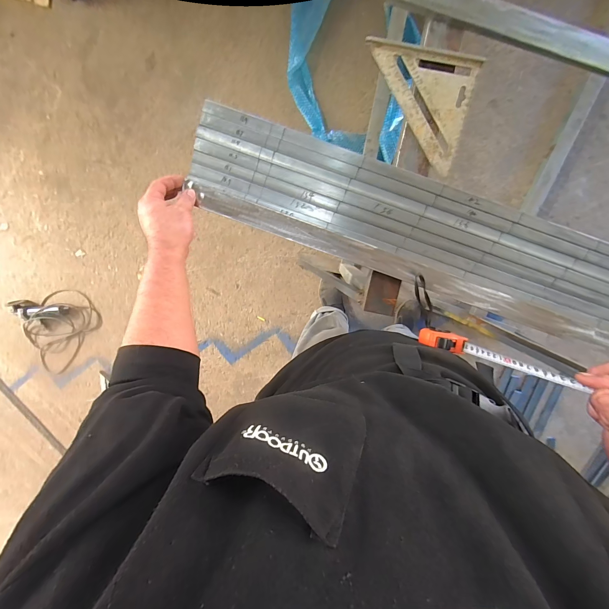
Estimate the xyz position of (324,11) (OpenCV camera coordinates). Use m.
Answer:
(0.074, -1.100, 1.088)

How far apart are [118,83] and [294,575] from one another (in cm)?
169.7

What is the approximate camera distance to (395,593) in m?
0.16

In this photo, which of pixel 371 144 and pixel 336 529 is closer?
pixel 336 529

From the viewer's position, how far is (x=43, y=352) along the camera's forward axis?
147.7 centimetres

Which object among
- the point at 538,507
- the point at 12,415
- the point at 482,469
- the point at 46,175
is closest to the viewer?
the point at 538,507

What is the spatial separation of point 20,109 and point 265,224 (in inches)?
61.15

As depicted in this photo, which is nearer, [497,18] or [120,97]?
[497,18]

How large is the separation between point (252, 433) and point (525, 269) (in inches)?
20.99

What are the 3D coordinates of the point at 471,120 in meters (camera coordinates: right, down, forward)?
(0.735, -0.811, 1.275)

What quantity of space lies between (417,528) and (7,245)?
76.62 inches

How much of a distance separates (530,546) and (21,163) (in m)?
1.97

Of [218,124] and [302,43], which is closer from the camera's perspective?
[218,124]

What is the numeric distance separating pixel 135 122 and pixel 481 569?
164.7cm

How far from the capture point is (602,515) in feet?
0.70

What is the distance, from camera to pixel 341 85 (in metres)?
1.18

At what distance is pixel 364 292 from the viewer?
0.57 m

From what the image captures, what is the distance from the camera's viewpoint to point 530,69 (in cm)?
111.5

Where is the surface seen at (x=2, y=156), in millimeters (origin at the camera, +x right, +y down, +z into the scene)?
(-1344, -660, 1290)

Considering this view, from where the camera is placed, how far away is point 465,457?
0.24 metres

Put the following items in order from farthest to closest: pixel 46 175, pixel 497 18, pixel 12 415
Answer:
1. pixel 12 415
2. pixel 46 175
3. pixel 497 18

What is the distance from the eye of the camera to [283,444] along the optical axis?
0.720 ft

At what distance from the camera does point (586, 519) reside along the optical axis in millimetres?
201
